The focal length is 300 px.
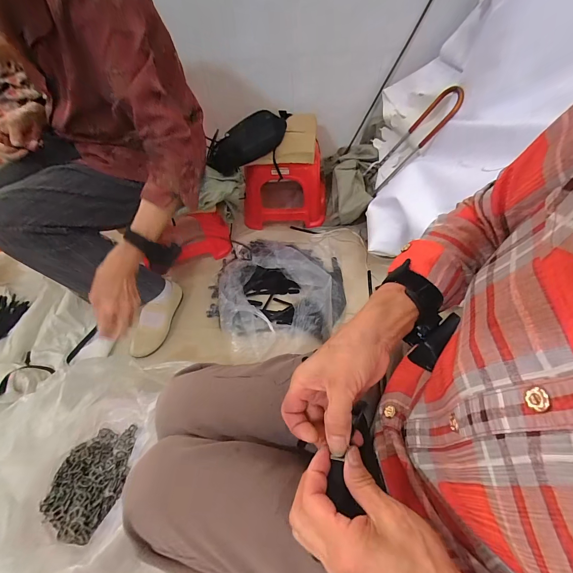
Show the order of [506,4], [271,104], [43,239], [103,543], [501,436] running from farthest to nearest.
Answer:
[271,104] → [506,4] → [43,239] → [103,543] → [501,436]

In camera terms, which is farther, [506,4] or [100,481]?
[506,4]

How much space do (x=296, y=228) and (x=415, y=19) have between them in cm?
85.6

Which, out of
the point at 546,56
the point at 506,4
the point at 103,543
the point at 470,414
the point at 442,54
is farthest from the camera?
the point at 442,54

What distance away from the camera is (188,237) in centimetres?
102.3

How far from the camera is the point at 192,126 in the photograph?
0.745 metres

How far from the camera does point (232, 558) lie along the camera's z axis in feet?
0.858

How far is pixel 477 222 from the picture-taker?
0.315m

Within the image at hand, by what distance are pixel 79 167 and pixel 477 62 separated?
3.608 feet

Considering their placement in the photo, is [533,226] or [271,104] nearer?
[533,226]

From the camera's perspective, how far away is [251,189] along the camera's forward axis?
42.24 inches

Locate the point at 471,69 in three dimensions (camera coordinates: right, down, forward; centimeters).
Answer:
(55.0, -64.3, 89.3)

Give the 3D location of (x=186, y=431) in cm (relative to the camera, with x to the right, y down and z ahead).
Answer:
(-11.0, 15.9, 33.1)

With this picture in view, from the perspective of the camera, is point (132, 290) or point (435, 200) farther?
point (435, 200)

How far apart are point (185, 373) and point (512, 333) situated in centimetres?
34.2

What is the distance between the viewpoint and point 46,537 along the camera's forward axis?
466mm

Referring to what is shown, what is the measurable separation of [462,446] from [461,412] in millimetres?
27

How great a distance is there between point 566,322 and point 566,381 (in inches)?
1.19

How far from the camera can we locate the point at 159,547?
0.280 meters

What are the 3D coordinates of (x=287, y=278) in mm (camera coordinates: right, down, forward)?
(4, -25, 973)

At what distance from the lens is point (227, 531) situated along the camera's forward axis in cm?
26.7

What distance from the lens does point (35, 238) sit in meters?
0.624

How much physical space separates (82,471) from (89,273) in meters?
0.421
